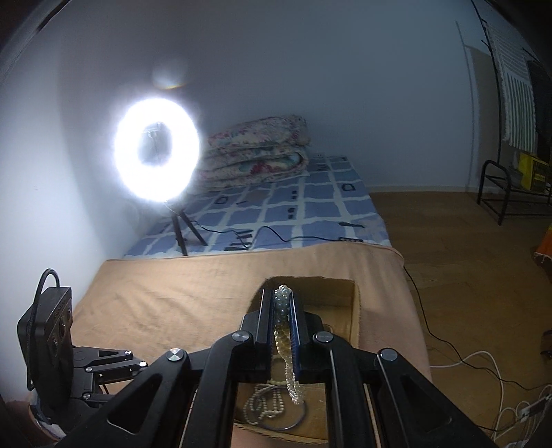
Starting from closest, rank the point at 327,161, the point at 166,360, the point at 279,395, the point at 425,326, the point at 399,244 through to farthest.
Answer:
the point at 166,360 < the point at 279,395 < the point at 425,326 < the point at 399,244 < the point at 327,161

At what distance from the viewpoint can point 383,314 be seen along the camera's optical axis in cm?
33.6

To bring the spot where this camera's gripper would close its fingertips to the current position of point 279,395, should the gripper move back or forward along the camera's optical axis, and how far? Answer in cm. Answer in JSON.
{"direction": "forward", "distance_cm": 11.3}

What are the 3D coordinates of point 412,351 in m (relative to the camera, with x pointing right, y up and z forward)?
(0.221, -0.183, 0.260)

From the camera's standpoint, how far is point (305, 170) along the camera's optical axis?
1.132 metres

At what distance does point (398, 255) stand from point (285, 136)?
27.82 inches

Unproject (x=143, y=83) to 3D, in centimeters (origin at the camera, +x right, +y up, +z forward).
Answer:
(-73.7, 86.4, 74.6)

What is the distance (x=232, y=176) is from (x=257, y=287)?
0.786 metres

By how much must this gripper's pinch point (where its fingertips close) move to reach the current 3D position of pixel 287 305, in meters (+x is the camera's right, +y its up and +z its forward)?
(0.005, -0.002, -0.010)

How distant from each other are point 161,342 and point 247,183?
0.896m

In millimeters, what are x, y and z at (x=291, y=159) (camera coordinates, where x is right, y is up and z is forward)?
(66, 401, 999)

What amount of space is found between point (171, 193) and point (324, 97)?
3.935 feet

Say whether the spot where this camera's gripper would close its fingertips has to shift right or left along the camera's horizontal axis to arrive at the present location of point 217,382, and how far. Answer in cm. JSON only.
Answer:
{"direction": "left", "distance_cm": 2.0}

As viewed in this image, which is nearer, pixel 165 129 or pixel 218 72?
pixel 165 129

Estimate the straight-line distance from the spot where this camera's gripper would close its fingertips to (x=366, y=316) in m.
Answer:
0.283

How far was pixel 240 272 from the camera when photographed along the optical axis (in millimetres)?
502

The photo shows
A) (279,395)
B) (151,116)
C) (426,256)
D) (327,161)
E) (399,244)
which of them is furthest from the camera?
(327,161)

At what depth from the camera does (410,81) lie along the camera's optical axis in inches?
37.40

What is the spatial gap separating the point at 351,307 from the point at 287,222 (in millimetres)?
403

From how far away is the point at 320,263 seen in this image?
475 millimetres

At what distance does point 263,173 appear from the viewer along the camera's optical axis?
1054 millimetres

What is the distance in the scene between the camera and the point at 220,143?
3.142 ft

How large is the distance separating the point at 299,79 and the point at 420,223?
47.38 inches

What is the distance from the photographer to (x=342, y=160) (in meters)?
1.233

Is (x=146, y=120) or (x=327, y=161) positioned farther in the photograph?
(x=327, y=161)

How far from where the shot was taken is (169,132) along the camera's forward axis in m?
0.455
